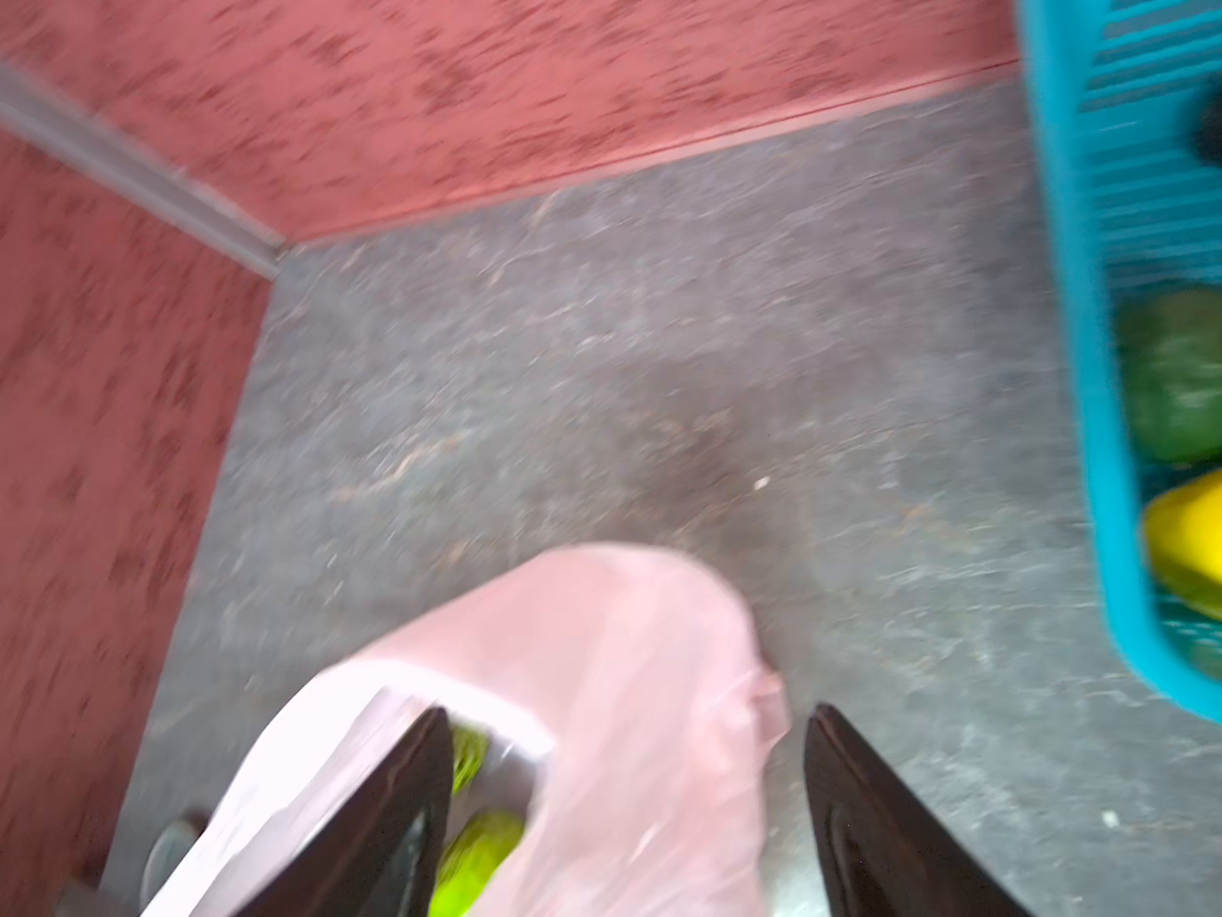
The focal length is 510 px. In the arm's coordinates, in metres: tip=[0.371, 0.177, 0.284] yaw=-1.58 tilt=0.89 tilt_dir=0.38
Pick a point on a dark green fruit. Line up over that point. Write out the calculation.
Dark green fruit: at (1194, 373)
Where the gripper would land: (799, 667)
Error right in the picture ≈ 0.193 m
Error up in the picture ≈ 0.121 m
Picture right, in the arm's axes = (cos(yaw), sin(yaw)) = (cos(-1.58), sin(-1.58)) = (-0.009, -1.000)
Picture up, in the arm's axes = (-sin(yaw), cos(yaw)) = (1.000, -0.009)
Move = error right * picture right + error up * picture up = 0.193 * (-0.009, -1.000) + 0.121 * (1.000, -0.009) = (0.119, -0.194) m
Target = tip + move = (0.371, 0.177) + (0.119, -0.194) = (0.490, -0.017) m
Distance to move = sqrt(0.119^2 + (-0.194)^2) = 0.228 m
Lined up to begin with (within 0.02 m)? 0.228 >= 0.02, so no
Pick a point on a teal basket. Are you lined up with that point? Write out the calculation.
Teal basket: at (1071, 238)
Where the gripper would land: (799, 667)
Error right in the picture ≈ 0.149 m
Error up in the picture ≈ 0.172 m
Picture right, in the arm's axes = (cos(yaw), sin(yaw)) = (cos(-1.58), sin(-1.58)) = (-0.009, -1.000)
Picture up, in the arm's axes = (-sin(yaw), cos(yaw)) = (1.000, -0.009)
Move = error right * picture right + error up * picture up = 0.149 * (-0.009, -1.000) + 0.172 * (1.000, -0.009) = (0.171, -0.151) m
Target = tip + move = (0.371, 0.177) + (0.171, -0.151) = (0.542, 0.026) m
Distance to move = sqrt(0.171^2 + (-0.151)^2) = 0.228 m
Lined up (within 0.02 m)? 0.228 >= 0.02, so no
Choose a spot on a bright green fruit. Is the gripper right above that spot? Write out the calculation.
Bright green fruit: at (480, 853)
Where the gripper would land: (799, 667)
Error right in the picture ≈ -0.196 m
Error up in the picture ≈ -0.102 m
Picture right, in the arm's axes = (cos(yaw), sin(yaw)) = (cos(-1.58), sin(-1.58)) = (-0.009, -1.000)
Picture up, in the arm's axes = (-sin(yaw), cos(yaw)) = (1.000, -0.009)
Move = error right * picture right + error up * picture up = -0.196 * (-0.009, -1.000) + (-0.102) * (1.000, -0.009) = (-0.100, 0.197) m
Target = tip + move = (0.371, 0.177) + (-0.100, 0.197) = (0.271, 0.374) m
Distance to move = sqrt((-0.100)^2 + 0.197^2) = 0.221 m
Lined up (within 0.02 m)? 0.221 >= 0.02, so no
